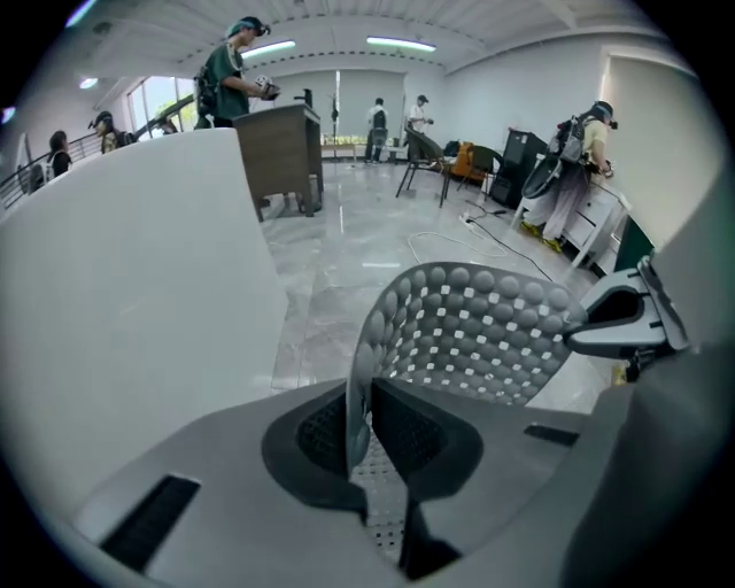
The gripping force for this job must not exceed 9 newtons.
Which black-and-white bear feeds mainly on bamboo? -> The giant panda.
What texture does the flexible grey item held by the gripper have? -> It is covered in rows of rounded bumps with small openings between them.
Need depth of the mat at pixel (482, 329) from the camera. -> Around 158 mm
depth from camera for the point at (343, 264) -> Around 819 mm
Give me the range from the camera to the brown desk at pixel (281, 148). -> Around 827 mm
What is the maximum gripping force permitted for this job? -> The maximum gripping force permitted is 9 newtons.
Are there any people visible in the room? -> Yes, there are.
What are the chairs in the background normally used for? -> They are normally used for sitting on.
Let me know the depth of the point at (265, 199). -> Around 1399 mm
